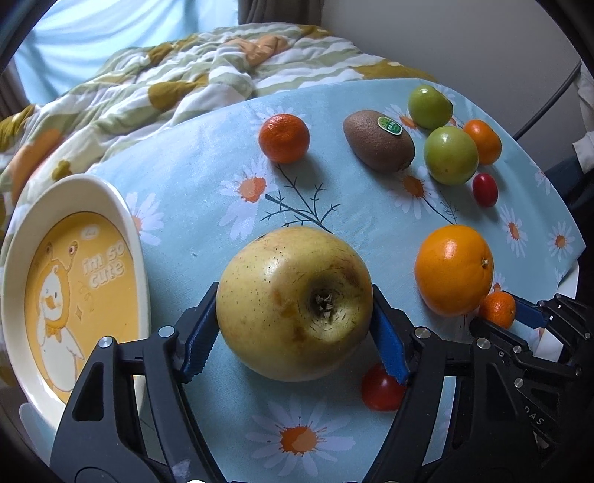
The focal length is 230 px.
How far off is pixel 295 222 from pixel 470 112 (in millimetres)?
347

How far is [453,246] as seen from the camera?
0.107 m

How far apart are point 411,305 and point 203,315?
0.415 ft

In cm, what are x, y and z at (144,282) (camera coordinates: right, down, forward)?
(-7.3, 2.7, 9.1)

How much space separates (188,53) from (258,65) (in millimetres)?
316

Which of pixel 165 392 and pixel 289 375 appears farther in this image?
pixel 289 375

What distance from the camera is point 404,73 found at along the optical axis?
43.8 cm

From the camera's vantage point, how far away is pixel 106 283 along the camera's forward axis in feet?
0.366

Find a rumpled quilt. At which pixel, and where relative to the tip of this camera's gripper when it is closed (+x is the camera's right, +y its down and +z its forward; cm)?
(178, 74), offset (-37.0, -51.6, 40.6)

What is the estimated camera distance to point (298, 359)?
0.070m

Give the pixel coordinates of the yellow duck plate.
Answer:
[71, 282]

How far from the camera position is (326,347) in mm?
72

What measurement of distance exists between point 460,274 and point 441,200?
0.100m

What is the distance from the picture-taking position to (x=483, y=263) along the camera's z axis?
0.097 m

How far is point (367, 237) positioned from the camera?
15.2 centimetres

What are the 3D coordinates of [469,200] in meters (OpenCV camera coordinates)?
(0.174, -0.027, 0.180)

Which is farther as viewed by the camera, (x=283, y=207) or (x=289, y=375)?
(x=283, y=207)

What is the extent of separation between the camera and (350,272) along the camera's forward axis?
3.20 inches

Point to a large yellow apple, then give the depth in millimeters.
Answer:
(293, 303), 72 millimeters

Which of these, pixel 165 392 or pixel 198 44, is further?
pixel 198 44
